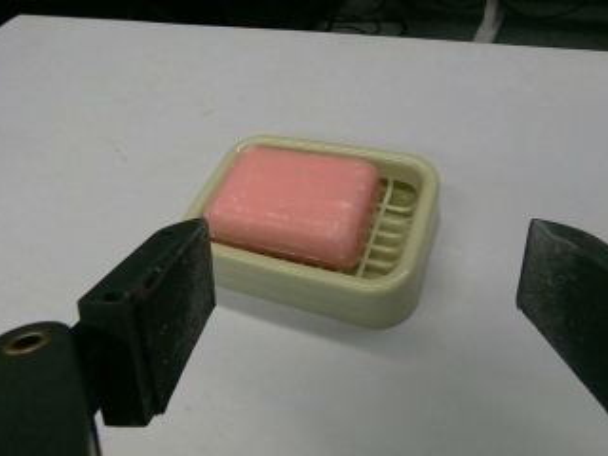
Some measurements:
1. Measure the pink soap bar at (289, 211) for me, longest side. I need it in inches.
3.0 inches
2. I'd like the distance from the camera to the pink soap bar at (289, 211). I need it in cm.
18.8 centimeters
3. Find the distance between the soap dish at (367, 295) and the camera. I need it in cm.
17.4 centimeters
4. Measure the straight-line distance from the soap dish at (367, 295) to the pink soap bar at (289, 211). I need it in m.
0.051 meters
